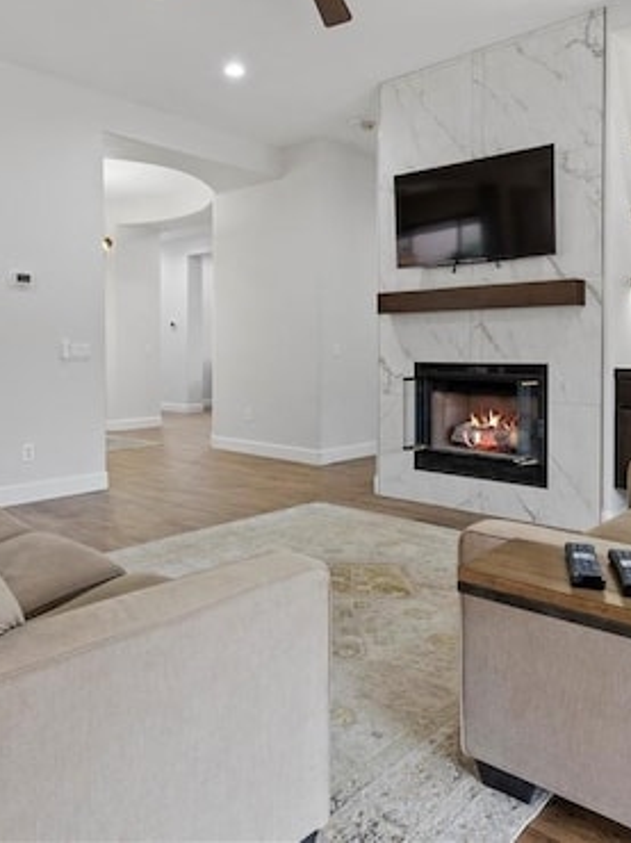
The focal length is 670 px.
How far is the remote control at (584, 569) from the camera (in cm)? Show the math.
Edges: (578, 542), (588, 589)
Physical size parallel to the image plane ≈ 9.5 cm
Size in the image = √((588 - 578)² + (589 - 542)²) = 48 px
Distance from the camera = focal length · physical size / size in the image = 670 · 9.5 / 48 = 132.6 cm
